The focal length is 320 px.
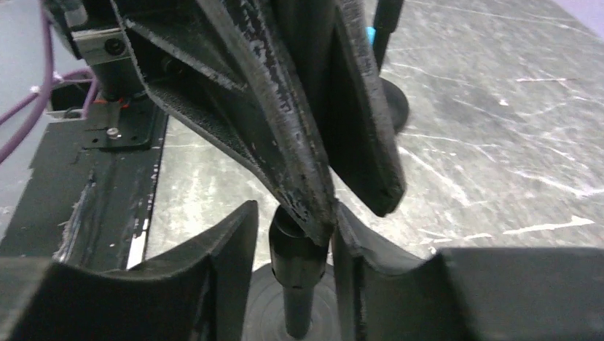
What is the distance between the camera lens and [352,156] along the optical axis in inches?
3.10

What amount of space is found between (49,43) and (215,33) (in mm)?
325

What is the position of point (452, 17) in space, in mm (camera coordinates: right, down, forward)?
(271, -275, 558)

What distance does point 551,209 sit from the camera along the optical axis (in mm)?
318

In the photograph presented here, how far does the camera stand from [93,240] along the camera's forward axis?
278 millimetres

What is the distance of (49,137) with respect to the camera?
345mm

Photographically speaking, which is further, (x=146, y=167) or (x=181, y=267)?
(x=146, y=167)

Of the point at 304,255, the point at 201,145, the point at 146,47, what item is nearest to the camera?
the point at 146,47

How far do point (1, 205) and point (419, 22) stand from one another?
0.613 m

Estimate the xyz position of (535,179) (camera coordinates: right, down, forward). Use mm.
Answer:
(257, 10, 341)

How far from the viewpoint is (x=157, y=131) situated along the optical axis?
14.09 inches

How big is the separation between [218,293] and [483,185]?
332mm

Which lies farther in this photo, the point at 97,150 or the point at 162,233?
the point at 97,150

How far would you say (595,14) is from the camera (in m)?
0.550

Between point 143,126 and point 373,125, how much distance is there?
0.346 metres

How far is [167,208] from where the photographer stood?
11.94 inches

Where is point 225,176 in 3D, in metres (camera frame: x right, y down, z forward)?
(-0.079, 0.006, 0.328)

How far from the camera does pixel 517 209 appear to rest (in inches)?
12.47

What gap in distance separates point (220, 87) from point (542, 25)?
27.20 inches

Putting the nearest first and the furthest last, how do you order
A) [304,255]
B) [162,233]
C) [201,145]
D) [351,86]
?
[351,86] → [304,255] → [162,233] → [201,145]

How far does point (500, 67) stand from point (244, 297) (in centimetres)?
51.9

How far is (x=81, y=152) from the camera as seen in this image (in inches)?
13.15

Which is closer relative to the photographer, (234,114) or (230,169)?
(234,114)
